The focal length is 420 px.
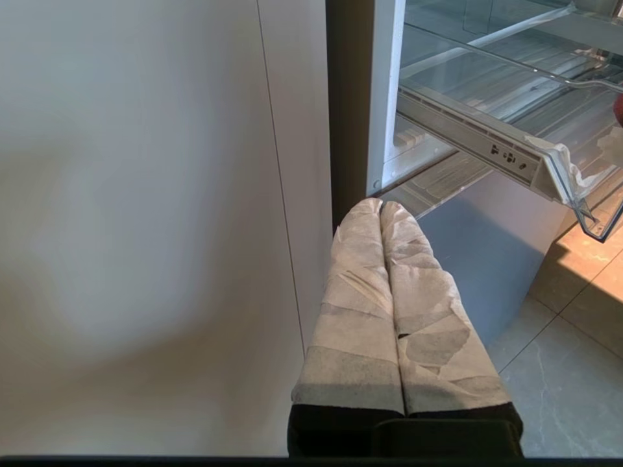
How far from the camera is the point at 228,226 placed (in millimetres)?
440

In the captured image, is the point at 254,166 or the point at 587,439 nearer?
the point at 254,166

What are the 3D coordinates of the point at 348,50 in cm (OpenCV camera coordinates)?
(3.7, -18.2, 42.0)

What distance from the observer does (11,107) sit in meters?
0.271

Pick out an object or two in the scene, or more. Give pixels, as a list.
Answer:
- drawer (602, 215)

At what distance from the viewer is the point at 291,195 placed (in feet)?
1.553

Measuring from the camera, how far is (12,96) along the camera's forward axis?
0.268m

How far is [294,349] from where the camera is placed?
67.7cm

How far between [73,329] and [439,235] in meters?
0.427

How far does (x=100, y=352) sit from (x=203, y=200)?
0.185 m

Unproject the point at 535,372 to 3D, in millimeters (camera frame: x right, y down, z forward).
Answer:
(639, 398, 1166)

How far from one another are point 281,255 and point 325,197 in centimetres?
8.8

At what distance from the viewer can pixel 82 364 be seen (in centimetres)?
42.6

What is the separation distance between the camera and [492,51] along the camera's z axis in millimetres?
620

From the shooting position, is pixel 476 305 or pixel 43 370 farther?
pixel 476 305

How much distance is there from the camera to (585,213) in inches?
15.46

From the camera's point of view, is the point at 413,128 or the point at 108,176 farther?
the point at 413,128

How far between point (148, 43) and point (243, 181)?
151 millimetres
